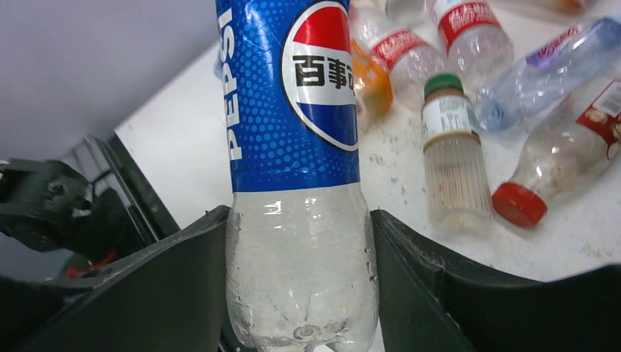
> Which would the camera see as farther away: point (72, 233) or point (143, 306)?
point (72, 233)
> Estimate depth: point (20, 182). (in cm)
32.6cm
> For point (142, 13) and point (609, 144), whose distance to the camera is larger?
point (142, 13)
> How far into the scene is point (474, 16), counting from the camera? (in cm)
35.2cm
